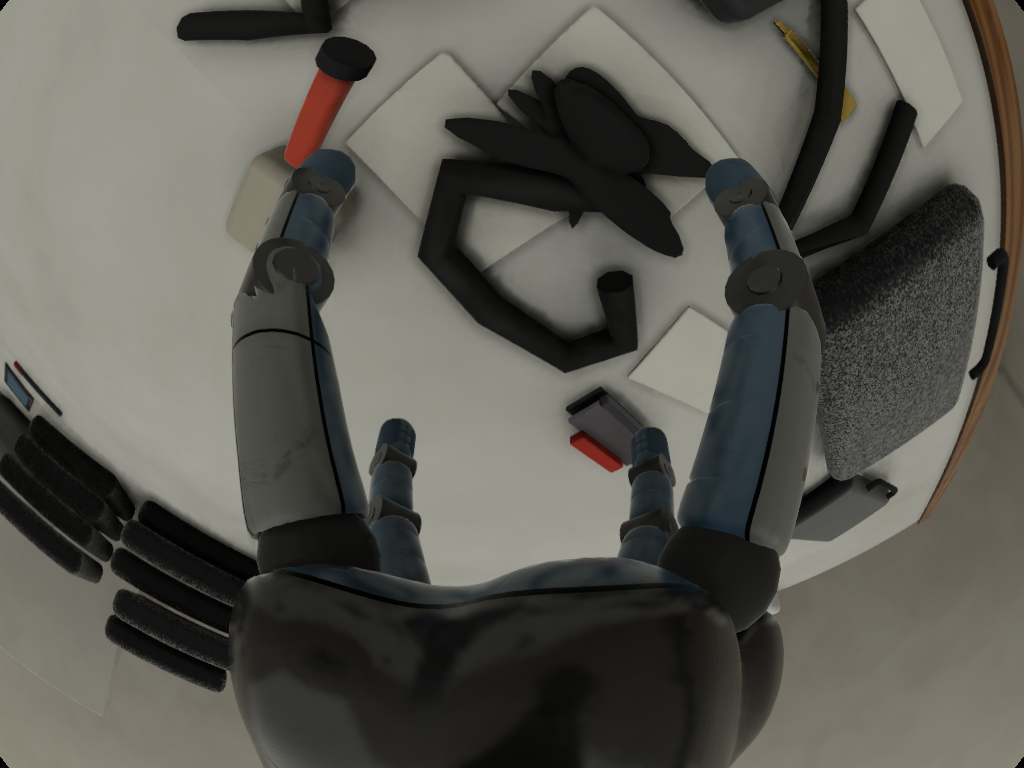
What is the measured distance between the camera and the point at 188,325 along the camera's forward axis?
250mm

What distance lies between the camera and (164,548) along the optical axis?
1.810 ft

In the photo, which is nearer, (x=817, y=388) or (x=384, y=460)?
(x=817, y=388)

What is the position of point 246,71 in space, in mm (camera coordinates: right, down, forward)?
(-148, -174, 123)

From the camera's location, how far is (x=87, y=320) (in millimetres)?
240

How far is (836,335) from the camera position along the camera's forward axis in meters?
0.181

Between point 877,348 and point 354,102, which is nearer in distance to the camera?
point 354,102

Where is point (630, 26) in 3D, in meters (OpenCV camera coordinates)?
(0.056, -0.169, 0.117)

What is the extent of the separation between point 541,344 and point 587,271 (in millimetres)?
53

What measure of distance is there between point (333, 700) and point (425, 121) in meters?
0.209

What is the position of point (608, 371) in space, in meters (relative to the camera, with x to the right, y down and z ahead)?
(0.070, -0.009, 0.272)

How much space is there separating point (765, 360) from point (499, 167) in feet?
0.499

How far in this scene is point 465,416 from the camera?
313 mm

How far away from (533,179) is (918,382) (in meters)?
0.367

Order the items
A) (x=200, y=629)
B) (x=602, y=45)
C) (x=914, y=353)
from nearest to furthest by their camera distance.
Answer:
1. (x=602, y=45)
2. (x=914, y=353)
3. (x=200, y=629)

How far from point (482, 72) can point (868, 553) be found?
2.264 meters

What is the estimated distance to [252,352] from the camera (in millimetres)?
50

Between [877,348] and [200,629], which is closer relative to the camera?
[877,348]

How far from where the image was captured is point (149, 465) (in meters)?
0.469

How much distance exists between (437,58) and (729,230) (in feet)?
0.518

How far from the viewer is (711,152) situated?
0.156 meters

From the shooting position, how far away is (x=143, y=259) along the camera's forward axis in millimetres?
200

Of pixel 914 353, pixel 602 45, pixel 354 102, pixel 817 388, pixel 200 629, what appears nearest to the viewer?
pixel 817 388
